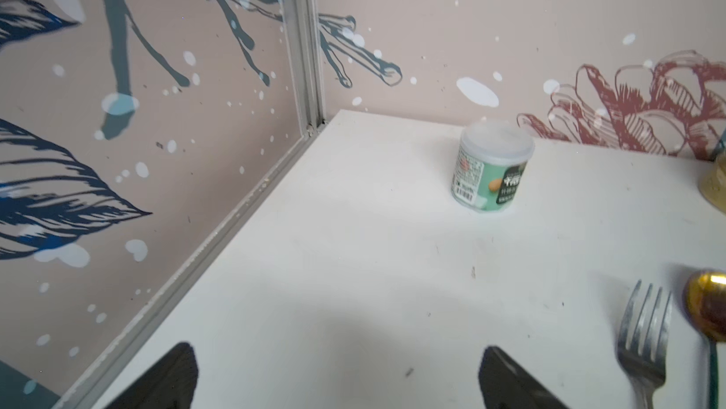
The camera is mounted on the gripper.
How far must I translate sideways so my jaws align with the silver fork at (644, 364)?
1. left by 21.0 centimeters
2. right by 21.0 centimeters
2

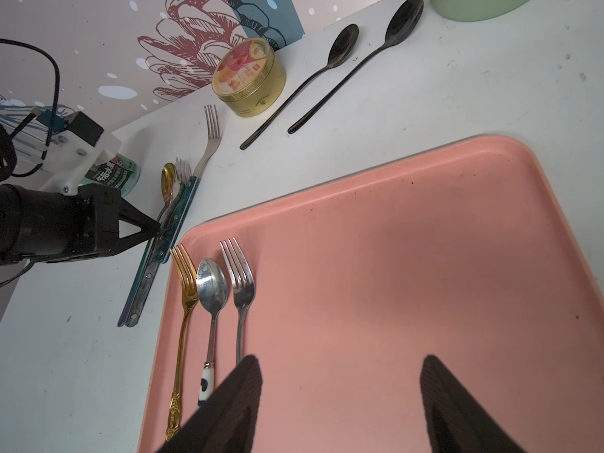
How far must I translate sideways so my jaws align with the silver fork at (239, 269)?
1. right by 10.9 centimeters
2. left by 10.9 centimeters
2

